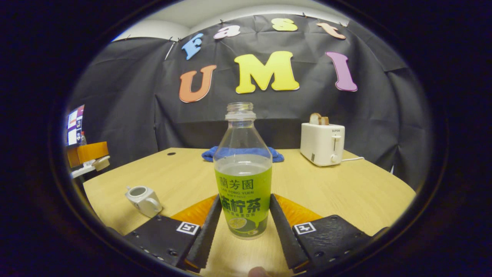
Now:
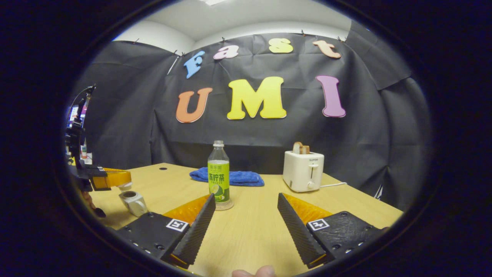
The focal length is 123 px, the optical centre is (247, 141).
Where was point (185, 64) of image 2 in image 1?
[183, 47]
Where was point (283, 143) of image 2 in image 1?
[298, 115]
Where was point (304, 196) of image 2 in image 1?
[327, 170]
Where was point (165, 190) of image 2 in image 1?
[177, 175]
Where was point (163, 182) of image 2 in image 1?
[173, 168]
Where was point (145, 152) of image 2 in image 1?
[150, 140]
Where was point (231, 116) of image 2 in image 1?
[240, 90]
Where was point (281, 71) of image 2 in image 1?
[288, 46]
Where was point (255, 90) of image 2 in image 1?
[264, 63]
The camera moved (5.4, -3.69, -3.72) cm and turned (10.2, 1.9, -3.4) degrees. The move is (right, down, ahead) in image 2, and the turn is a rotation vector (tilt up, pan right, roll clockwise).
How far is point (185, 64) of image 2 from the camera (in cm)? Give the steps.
Same point in image 1: (183, 47)
Lens distortion: too large to triangulate
Depth by eye: about 101.3 cm
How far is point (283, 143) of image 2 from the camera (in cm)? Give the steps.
Same point in image 1: (298, 115)
Lens distortion: too large to triangulate
Depth by eye: about 63.5 cm
